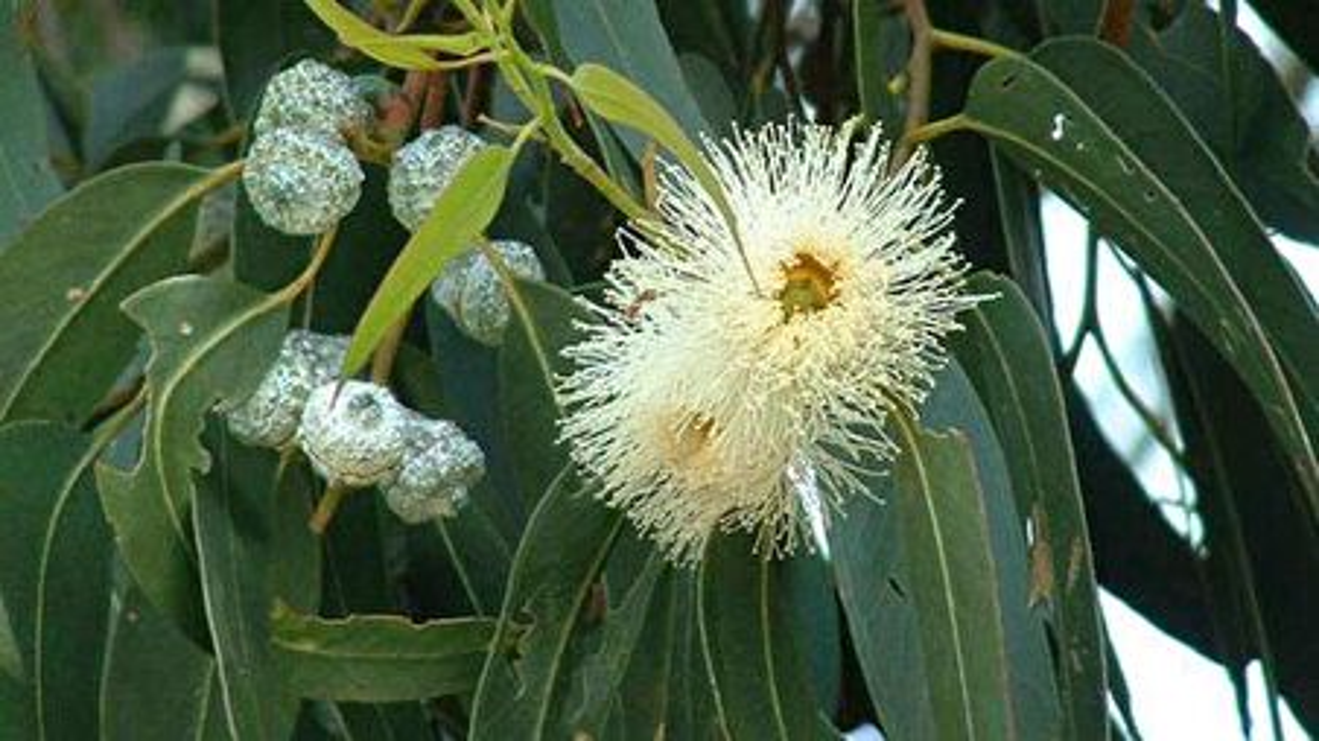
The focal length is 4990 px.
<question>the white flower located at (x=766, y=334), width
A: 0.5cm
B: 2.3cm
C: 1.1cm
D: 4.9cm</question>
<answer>D</answer>
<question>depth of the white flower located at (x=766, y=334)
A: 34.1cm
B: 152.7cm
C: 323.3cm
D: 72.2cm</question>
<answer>D</answer>
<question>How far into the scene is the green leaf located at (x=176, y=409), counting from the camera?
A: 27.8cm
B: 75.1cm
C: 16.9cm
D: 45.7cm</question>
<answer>B</answer>
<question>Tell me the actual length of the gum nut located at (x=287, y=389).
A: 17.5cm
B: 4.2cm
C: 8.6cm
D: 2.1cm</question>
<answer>D</answer>
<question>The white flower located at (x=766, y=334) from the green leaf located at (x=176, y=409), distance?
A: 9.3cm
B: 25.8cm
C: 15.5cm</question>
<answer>A</answer>
